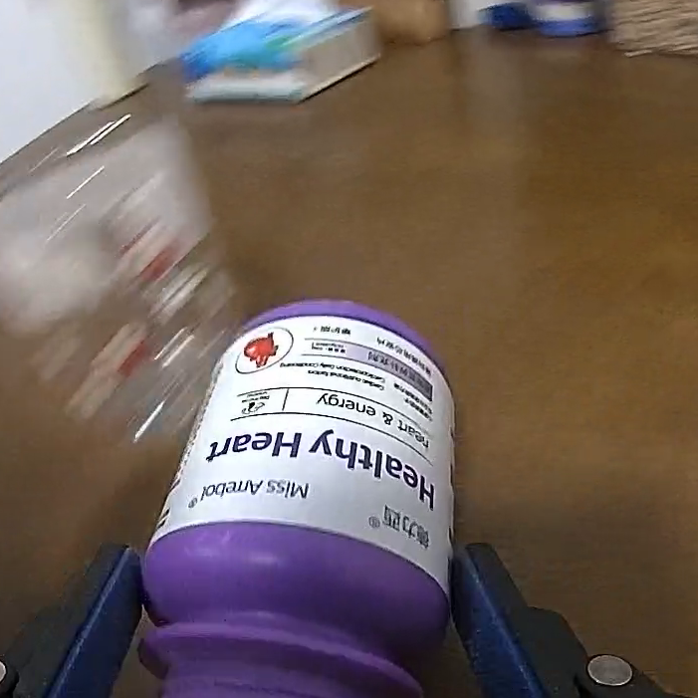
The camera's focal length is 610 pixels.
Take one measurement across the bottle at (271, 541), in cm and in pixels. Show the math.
Real size ≈ 5.4 cm
Edge pixels: (154, 536), (450, 550)
Size in pixels = √((450 − 154)² + (550 − 536)²) = 296 px
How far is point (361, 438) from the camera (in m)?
0.109
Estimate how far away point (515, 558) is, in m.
0.151
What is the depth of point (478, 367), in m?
0.203
